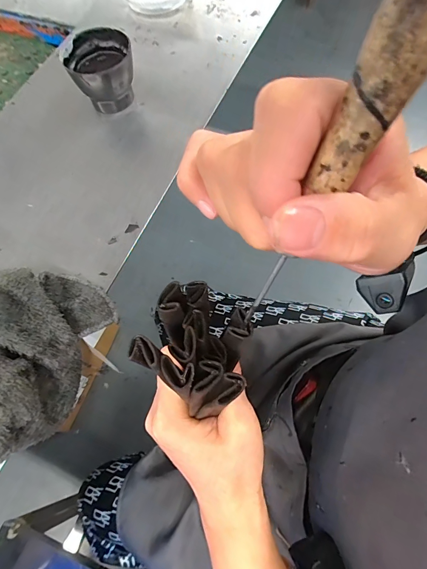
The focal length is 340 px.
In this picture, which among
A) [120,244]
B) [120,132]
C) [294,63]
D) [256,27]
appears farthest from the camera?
[294,63]

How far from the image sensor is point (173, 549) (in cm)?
42.2

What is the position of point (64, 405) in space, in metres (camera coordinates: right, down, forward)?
(-0.106, 0.086, 0.241)

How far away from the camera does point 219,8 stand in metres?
0.403

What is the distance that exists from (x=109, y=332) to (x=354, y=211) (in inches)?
43.08

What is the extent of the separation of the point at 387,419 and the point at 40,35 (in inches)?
21.93

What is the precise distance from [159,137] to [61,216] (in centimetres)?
12.3

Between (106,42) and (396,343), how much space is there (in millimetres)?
369

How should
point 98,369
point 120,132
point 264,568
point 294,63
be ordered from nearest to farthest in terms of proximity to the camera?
point 264,568, point 120,132, point 98,369, point 294,63

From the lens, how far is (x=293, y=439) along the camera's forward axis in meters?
0.356

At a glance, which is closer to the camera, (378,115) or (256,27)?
(378,115)

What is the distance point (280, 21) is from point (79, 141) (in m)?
1.658

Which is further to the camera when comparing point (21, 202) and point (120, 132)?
point (120, 132)

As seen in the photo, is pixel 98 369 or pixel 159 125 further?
pixel 98 369

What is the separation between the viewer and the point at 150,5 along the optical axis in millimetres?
405

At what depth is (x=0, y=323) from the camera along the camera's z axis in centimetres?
23.1

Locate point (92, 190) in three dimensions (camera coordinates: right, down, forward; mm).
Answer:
(-111, -87, 313)

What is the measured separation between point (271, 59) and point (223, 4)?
4.356ft

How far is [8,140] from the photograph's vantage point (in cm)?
33.5

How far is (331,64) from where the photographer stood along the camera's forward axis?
5.249 feet

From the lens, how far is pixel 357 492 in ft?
0.657

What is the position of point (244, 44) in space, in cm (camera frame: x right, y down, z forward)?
(3.4, -26.6, 37.6)

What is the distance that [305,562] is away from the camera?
0.847 ft
